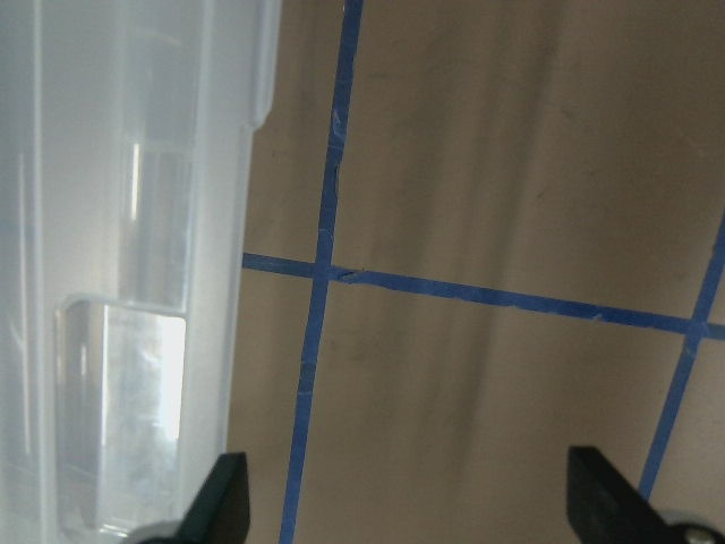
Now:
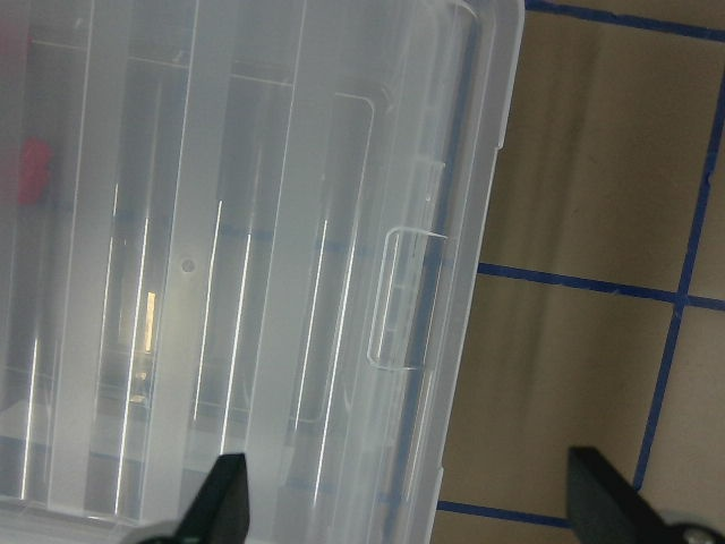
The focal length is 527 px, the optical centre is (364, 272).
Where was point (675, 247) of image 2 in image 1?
[694, 252]
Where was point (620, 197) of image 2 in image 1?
[610, 175]
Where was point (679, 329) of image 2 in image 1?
[690, 371]
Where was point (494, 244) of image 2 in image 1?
[413, 246]
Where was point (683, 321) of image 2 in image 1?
[698, 360]
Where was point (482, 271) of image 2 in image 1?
[392, 286]
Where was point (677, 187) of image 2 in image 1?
[704, 159]
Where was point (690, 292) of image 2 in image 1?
[711, 320]
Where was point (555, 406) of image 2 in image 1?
[503, 472]
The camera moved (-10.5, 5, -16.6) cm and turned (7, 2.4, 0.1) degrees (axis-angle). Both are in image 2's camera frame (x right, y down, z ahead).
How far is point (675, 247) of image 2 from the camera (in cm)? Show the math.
Same point in image 1: (694, 252)
Lens distortion: small
Without the rotation = (694, 252) rotated by (-7, -2.4, -0.1) degrees = (665, 316)
Disparity in y = 316 - 247 = 69 px
Pixels from centre = 316 - 272 = 44 px
Depth = (focal length × move down - pixels from centre × move ahead) / disparity = (527 × 5 - 44 × (-16.6)) / 69 = (2635 - (-730.4)) / 69 = 3365.4 / 69 = 48.8 cm
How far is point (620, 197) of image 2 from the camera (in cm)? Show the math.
Same point in image 1: (610, 175)
Lens distortion: small
Without the rotation = (610, 175) rotated by (-7, -2.4, -0.1) degrees = (580, 241)
Disparity in y = 241 - 197 = 44 px
Pixels from centre = 241 - 272 = -31 px
Depth = (focal length × move down - pixels from centre × move ahead) / disparity = (527 × 5 - (-31) × (-16.6)) / 44 = (2635 - 514.6) / 44 = 2120.4 / 44 = 48.2 cm
